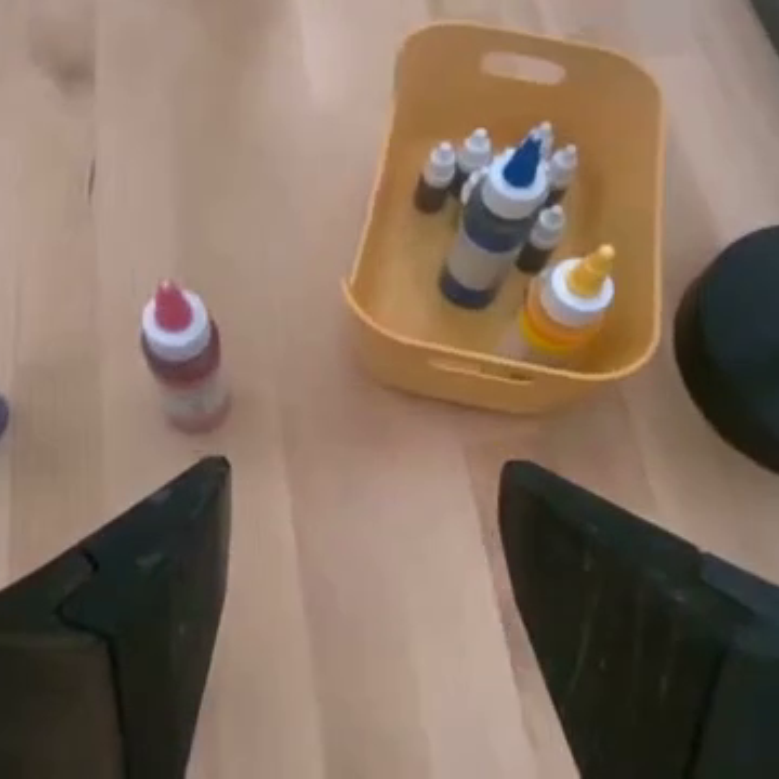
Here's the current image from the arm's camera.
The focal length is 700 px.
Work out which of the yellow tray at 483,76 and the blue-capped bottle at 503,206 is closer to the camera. blue-capped bottle
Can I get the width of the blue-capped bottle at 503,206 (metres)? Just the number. 0.032
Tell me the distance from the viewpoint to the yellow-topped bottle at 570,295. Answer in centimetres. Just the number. 29.7
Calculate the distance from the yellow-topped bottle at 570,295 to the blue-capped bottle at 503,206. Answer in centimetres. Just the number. 5.6
